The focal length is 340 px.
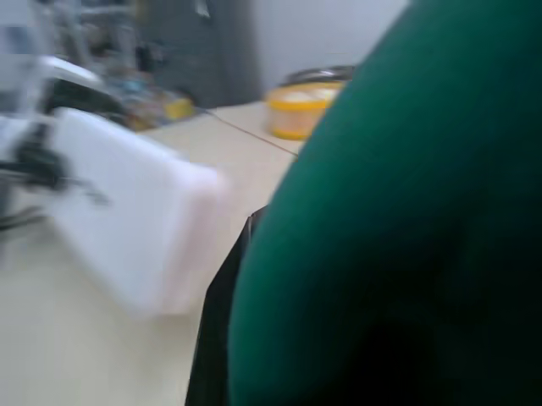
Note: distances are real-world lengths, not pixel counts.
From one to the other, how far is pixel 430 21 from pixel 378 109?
0.55 inches

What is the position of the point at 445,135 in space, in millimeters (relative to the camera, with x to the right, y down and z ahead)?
(26, -10, 49)

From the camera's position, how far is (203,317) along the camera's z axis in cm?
6.7

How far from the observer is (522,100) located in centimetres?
4.6

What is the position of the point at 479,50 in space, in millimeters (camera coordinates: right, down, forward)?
(30, -21, 46)

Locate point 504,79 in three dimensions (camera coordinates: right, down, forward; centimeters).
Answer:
(3.3, -1.7, 4.6)

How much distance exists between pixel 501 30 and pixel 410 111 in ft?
0.049

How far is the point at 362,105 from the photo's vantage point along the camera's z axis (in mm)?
51

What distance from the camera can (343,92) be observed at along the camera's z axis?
0.186ft

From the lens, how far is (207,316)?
0.067 metres

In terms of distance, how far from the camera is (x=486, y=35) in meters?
0.045

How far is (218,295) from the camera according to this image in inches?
2.68

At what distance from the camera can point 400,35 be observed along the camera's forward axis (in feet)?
0.164

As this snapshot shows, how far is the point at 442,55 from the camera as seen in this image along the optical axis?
0.154 ft
